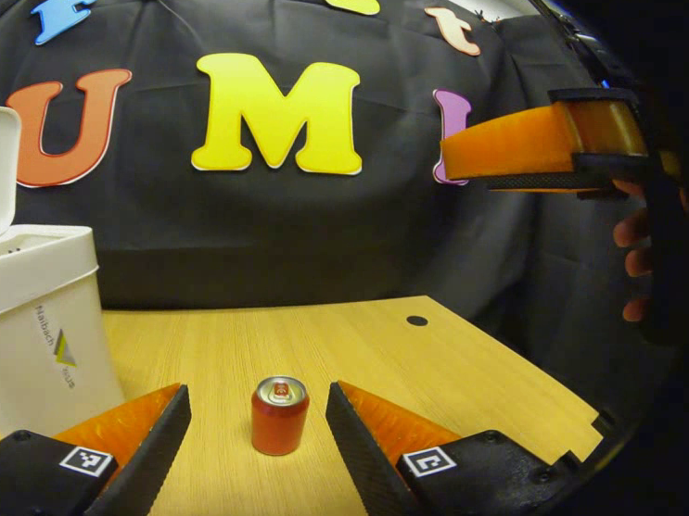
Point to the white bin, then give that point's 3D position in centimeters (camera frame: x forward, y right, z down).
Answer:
(19, 336), at (10.4, -22.2, 6.4)

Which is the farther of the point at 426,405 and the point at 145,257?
the point at 145,257

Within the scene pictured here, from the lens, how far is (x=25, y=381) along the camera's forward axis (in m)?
0.102

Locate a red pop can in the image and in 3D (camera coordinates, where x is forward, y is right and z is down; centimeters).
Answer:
(279,417), at (23.8, -5.2, 17.1)

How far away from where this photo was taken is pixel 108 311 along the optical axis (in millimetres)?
487

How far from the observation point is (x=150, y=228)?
47.2cm

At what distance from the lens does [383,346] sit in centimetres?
56.4

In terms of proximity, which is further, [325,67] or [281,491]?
[325,67]

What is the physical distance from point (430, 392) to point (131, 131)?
2.476ft

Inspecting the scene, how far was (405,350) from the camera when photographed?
56.0 cm

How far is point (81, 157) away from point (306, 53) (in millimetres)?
537

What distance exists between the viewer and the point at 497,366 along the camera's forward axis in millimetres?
542

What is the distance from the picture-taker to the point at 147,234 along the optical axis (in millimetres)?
473

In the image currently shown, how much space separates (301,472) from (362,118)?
70.2cm

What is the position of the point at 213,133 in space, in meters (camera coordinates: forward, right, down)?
(0.474, -0.229, -0.272)

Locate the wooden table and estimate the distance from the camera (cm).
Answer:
(379, 356), 52.1 cm

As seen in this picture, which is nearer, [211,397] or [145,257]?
[211,397]

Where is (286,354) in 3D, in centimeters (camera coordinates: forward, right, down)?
(48.1, -9.5, 19.0)

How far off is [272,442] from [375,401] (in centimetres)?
20.8

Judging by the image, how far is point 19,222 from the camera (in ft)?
1.053
